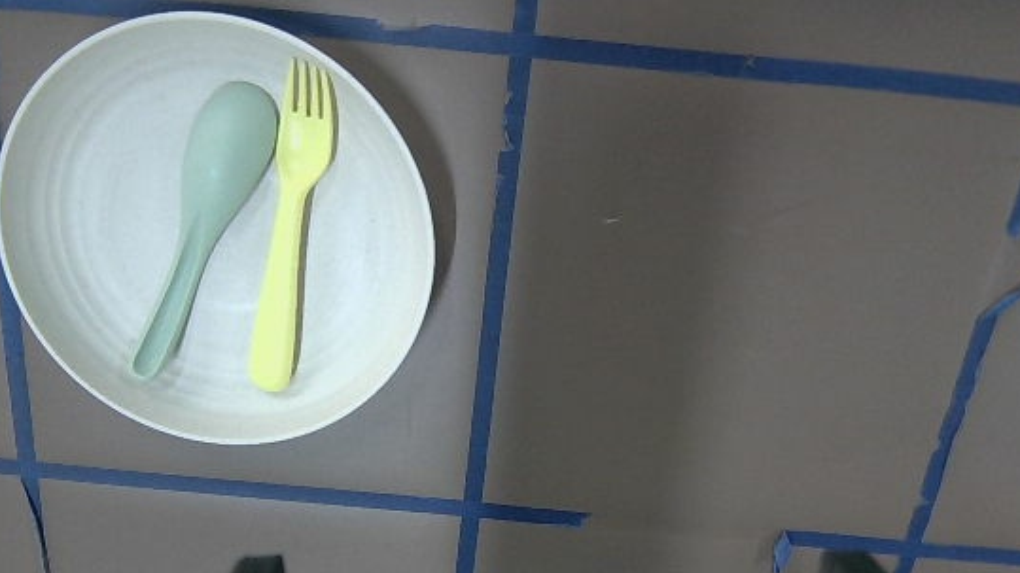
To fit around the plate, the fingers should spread 19.8 cm.
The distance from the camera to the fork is 40.9 cm.
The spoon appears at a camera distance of 40.7 cm.
